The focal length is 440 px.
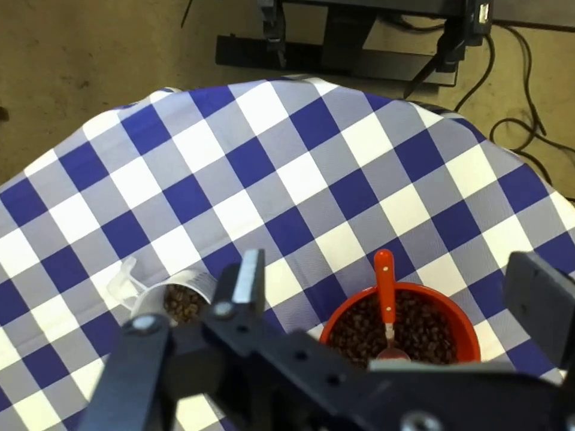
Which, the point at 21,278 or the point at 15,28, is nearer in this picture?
the point at 21,278

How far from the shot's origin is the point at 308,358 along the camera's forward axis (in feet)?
0.294

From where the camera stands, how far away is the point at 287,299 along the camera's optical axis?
1.636ft

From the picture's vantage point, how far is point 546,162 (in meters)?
1.175

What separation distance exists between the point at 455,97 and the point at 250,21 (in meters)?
0.592

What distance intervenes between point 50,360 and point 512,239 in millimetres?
545

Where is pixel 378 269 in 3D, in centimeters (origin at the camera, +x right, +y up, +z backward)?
(8.6, -5.1, -41.3)

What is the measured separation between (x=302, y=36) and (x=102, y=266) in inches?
35.78

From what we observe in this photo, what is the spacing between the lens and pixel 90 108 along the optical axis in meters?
1.260

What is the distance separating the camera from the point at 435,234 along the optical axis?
48.0 cm

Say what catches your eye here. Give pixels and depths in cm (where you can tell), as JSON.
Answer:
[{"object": "red bowl", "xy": [467, 334], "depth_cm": 41.9}, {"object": "clear cup", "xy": [151, 297]}, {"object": "spoon", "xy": [386, 287], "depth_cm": 42.0}]

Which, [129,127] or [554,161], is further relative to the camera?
[554,161]

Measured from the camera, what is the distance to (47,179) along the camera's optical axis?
499 millimetres

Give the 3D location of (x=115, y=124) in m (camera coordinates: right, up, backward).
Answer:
(-0.187, 0.099, -0.486)

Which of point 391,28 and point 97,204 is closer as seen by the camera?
point 97,204

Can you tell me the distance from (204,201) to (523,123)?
1022 mm

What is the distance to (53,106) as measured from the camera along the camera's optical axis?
126.6cm

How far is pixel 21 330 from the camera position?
0.521 m
